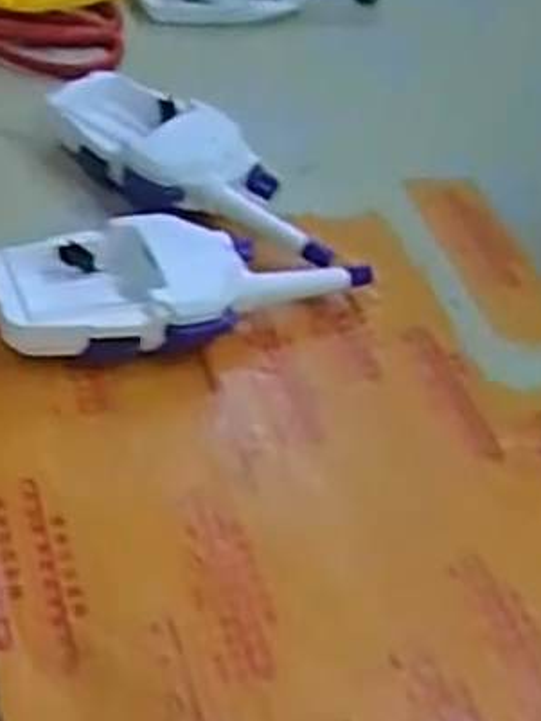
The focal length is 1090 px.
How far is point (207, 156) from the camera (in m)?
0.513
